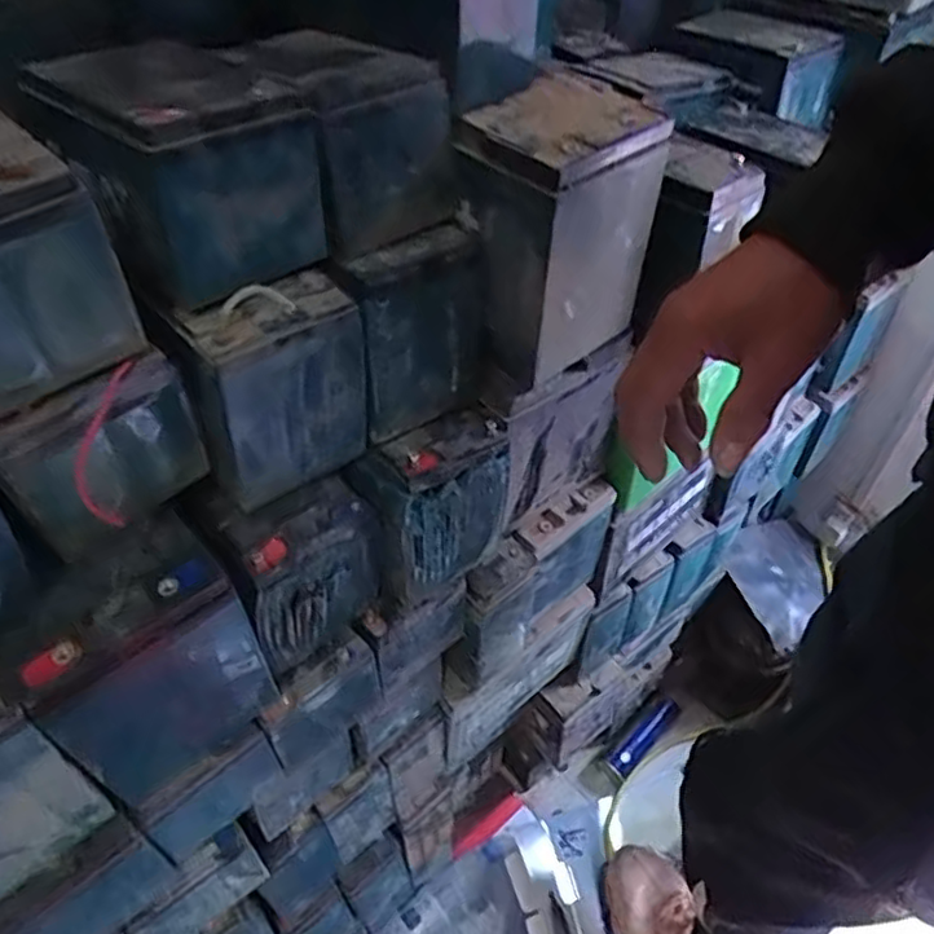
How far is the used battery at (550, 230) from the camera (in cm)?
54.7
